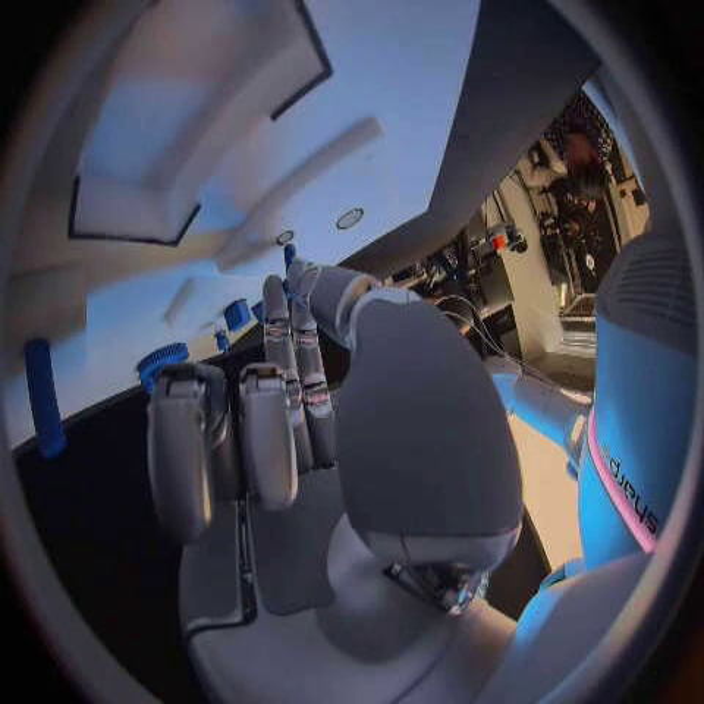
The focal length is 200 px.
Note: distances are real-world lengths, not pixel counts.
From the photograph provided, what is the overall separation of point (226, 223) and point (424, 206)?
0.197m

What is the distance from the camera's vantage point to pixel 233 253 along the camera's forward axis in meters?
0.102

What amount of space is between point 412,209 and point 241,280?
0.576ft

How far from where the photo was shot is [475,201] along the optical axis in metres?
0.245

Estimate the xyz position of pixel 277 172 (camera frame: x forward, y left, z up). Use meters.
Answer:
(0.071, 0.031, 0.064)

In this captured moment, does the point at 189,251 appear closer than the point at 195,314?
Yes

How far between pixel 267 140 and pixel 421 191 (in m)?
0.148

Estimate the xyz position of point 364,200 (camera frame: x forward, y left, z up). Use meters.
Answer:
(0.125, -0.012, 0.087)

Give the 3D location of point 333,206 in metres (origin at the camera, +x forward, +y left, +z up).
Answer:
(0.112, 0.008, 0.075)

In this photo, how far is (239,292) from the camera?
14.9 centimetres

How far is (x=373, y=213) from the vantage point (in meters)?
0.152

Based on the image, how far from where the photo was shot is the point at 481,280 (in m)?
1.207

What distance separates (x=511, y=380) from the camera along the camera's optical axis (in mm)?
389

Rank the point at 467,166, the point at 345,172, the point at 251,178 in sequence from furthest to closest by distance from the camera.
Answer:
1. the point at 467,166
2. the point at 345,172
3. the point at 251,178

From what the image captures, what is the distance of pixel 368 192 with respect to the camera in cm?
11.8

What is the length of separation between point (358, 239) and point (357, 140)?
0.398 feet

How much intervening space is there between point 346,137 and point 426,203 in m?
0.150

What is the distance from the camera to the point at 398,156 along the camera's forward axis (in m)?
0.094

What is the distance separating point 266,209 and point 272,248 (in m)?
0.034

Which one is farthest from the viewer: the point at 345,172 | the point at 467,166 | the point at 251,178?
the point at 467,166

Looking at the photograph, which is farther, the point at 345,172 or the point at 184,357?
the point at 184,357

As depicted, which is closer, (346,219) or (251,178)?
(251,178)

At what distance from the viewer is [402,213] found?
181 millimetres
